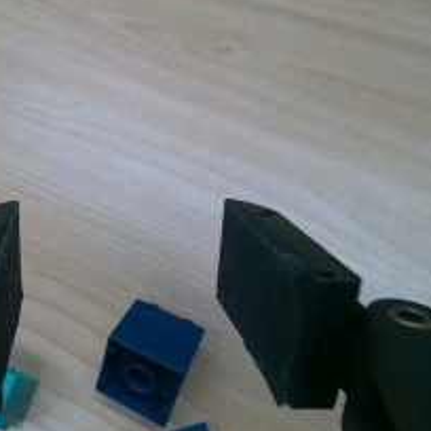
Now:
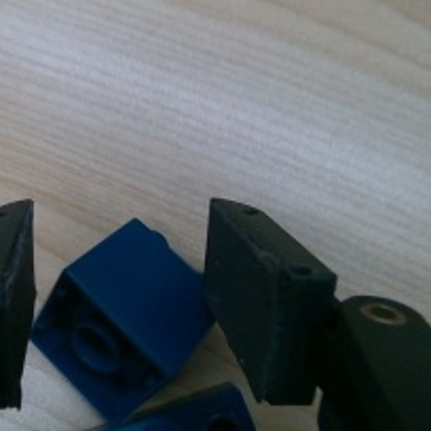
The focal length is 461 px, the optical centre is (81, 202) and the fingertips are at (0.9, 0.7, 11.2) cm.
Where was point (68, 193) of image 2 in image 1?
[107, 293]
